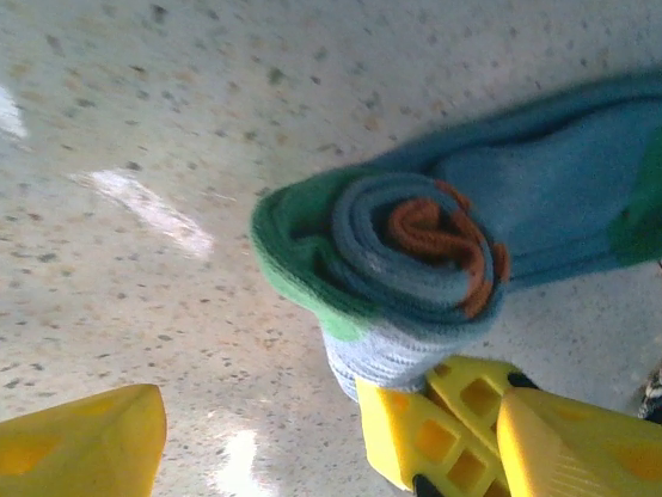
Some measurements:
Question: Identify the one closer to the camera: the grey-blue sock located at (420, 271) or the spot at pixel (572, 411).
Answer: spot at pixel (572, 411)

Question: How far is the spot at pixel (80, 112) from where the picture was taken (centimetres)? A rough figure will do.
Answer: 10

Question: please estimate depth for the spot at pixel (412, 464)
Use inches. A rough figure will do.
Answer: 5

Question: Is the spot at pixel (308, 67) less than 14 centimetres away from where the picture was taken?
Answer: Yes

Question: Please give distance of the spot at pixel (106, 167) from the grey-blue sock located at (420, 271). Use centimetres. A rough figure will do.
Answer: 8

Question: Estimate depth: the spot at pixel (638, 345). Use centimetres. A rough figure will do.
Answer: 31

